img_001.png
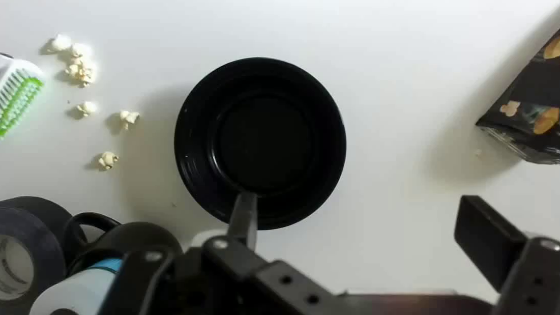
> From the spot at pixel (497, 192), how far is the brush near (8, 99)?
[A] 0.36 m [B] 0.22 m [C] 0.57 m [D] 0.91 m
[C]
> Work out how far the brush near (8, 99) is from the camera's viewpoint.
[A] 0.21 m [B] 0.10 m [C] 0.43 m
[C]
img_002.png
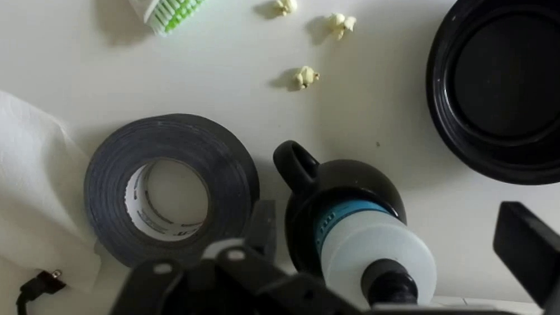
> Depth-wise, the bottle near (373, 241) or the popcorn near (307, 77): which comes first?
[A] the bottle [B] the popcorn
[A]
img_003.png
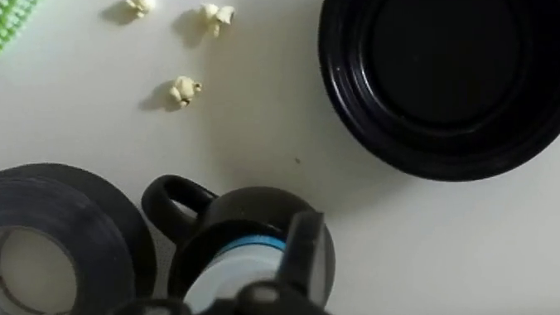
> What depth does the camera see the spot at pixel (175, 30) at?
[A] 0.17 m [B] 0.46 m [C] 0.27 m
[B]
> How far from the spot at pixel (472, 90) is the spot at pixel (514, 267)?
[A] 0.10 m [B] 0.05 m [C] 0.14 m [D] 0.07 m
[C]
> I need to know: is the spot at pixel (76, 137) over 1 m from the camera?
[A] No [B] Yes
[A]
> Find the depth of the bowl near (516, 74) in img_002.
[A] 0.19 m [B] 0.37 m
[B]
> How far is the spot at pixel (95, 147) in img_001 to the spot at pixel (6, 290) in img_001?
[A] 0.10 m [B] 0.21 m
[B]
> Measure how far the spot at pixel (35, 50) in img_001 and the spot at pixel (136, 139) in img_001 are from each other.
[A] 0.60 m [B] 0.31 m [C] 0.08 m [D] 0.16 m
[D]
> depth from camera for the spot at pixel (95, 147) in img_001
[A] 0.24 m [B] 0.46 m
[B]
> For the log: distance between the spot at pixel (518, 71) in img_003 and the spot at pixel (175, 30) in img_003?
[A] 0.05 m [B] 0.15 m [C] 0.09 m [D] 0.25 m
[D]
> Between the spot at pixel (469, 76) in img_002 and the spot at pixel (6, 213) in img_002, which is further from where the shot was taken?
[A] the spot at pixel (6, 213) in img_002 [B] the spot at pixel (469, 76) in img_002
[A]
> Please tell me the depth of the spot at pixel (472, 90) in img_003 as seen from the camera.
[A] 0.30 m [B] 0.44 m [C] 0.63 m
[B]
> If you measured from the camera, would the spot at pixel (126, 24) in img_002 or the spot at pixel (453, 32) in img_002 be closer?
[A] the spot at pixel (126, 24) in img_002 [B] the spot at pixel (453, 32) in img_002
[B]
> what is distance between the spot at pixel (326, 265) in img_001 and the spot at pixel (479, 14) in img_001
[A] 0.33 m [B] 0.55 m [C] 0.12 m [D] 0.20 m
[A]
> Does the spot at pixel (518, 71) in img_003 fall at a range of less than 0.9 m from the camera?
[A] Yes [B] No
[A]
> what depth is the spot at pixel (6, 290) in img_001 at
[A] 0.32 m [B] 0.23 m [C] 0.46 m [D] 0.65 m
[C]
